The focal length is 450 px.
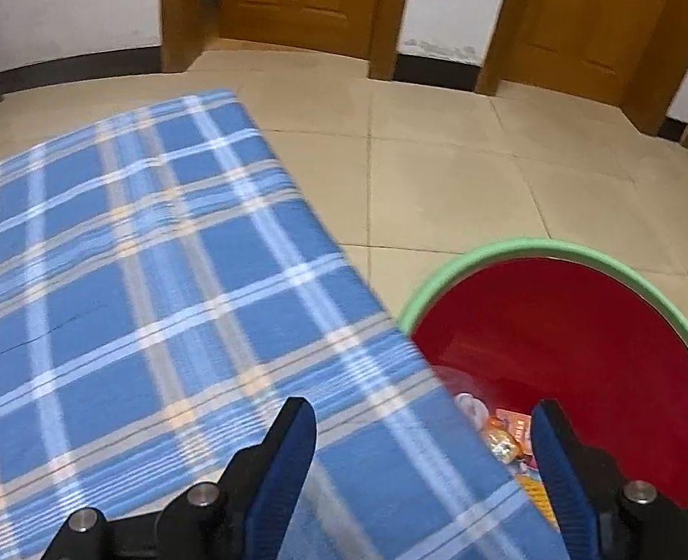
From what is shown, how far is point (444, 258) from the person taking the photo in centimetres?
104.6

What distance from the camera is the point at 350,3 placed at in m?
1.664

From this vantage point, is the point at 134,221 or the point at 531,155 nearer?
the point at 134,221

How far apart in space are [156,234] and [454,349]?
246 millimetres

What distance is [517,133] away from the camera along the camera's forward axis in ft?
4.954

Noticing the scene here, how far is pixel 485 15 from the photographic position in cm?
145.4

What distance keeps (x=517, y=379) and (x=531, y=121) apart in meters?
1.516

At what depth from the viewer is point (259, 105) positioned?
148.8cm

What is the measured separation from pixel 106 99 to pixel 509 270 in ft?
5.941

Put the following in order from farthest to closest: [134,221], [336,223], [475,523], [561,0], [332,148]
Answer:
[561,0] > [332,148] > [336,223] > [134,221] > [475,523]

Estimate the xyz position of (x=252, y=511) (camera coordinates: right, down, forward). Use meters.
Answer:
(-0.019, 0.043, 0.075)

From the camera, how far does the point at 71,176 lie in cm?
29.6

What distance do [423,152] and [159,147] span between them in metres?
1.147

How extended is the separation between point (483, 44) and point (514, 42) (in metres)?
0.142

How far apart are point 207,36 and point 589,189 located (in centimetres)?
191.3

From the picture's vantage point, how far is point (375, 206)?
1.156 m

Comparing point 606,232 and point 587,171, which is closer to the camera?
point 606,232

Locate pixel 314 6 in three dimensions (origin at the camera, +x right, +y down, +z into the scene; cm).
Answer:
(-18.4, -121.2, 172.5)

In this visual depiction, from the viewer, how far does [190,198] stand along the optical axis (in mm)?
280

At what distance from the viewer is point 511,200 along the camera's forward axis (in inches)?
48.27

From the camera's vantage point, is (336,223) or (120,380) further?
(336,223)

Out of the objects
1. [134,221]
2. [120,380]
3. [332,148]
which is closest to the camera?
[120,380]

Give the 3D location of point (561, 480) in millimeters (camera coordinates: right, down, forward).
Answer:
(46, 45, 82)
